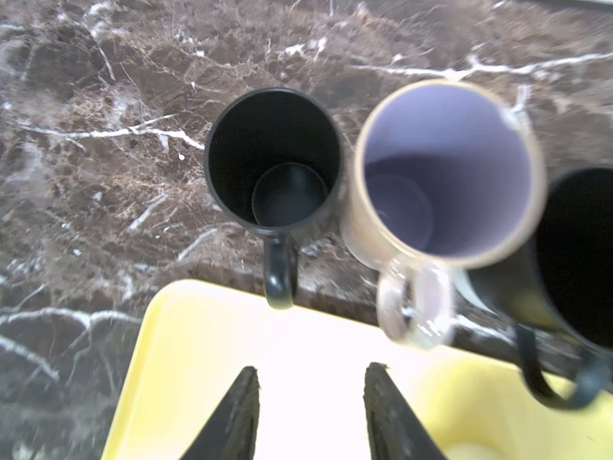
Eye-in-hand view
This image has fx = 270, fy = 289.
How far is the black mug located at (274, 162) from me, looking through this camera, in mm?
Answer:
235 mm
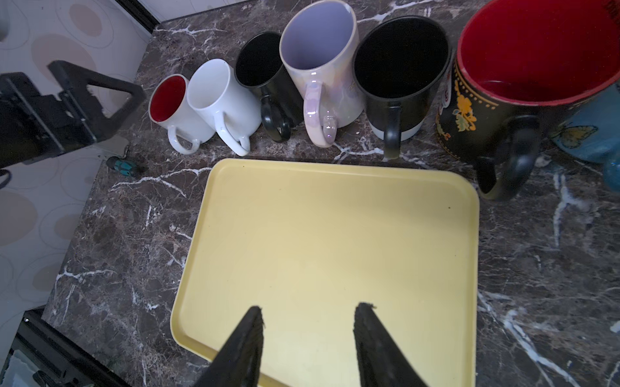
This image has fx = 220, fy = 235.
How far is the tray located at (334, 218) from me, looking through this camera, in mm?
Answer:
291 mm
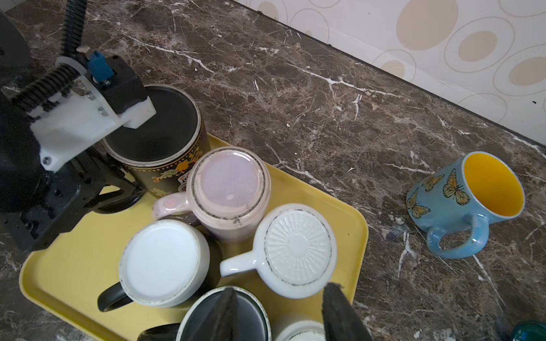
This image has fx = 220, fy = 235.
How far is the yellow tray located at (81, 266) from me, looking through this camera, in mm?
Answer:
277 mm
